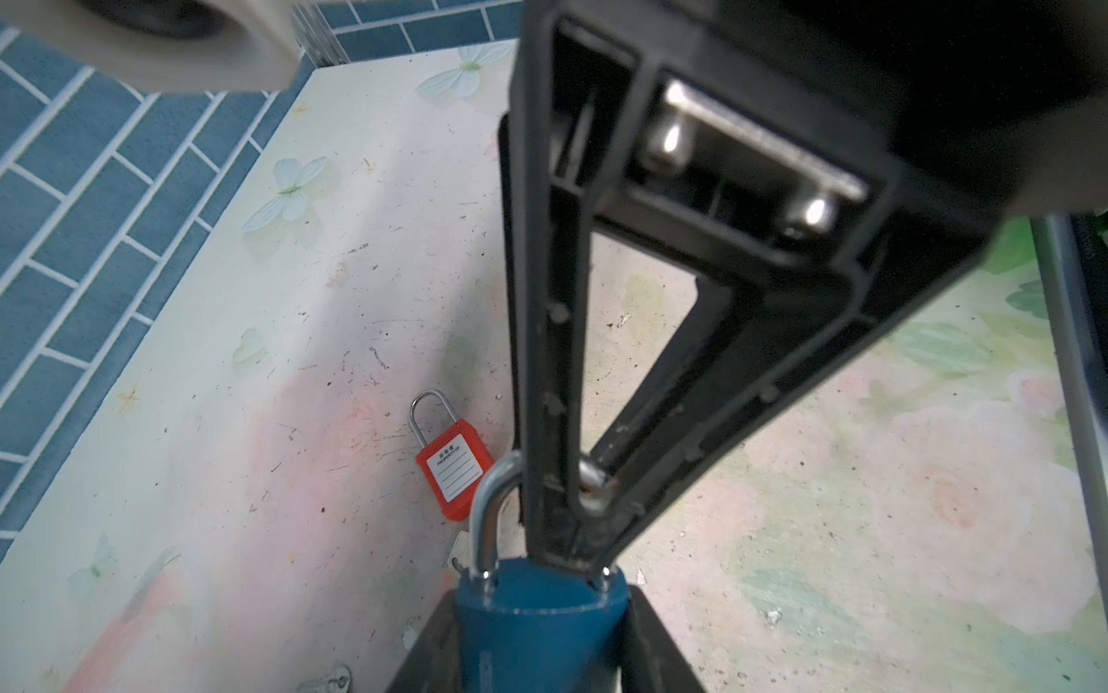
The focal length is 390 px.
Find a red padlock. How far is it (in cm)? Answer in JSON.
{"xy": [456, 460], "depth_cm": 24.0}
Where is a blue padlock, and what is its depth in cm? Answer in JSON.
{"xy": [540, 619], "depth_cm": 7.9}
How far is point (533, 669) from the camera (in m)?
0.08
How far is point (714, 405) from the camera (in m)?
0.07
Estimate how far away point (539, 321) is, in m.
0.06
